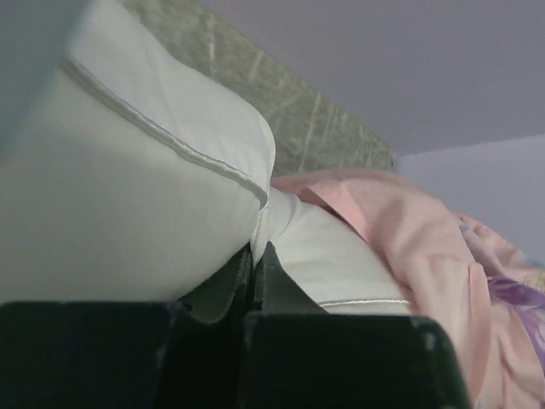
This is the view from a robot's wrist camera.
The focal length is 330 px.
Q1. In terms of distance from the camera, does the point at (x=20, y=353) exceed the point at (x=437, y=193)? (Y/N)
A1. N.

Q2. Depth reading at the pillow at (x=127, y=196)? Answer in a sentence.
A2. I'd say 13.6 centimeters.

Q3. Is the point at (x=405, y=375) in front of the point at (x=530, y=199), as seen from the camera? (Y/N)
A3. Y.

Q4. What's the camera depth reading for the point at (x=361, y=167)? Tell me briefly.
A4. 70.0 centimeters.

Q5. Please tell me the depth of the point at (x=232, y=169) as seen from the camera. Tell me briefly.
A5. About 14.8 centimeters from the camera.

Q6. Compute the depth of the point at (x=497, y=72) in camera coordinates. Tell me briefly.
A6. About 49.6 centimeters.

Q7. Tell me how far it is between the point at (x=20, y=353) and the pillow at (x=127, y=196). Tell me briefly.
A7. 11.2 centimeters

